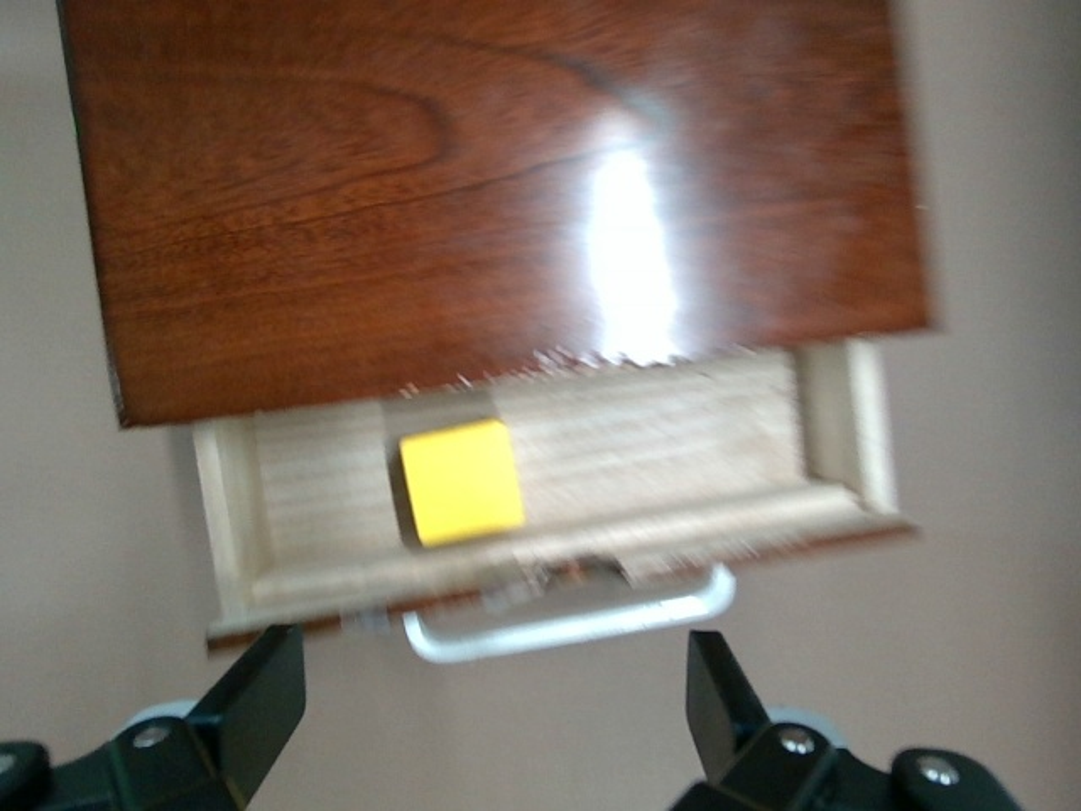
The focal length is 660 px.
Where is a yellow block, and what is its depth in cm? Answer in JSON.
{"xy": [460, 468], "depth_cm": 33.4}
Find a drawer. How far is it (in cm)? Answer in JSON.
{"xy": [659, 472], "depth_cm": 35.8}
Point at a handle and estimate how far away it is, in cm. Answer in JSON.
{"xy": [703, 600], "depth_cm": 33.5}
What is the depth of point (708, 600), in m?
0.336
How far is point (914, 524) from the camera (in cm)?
50.4
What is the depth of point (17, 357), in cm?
43.2
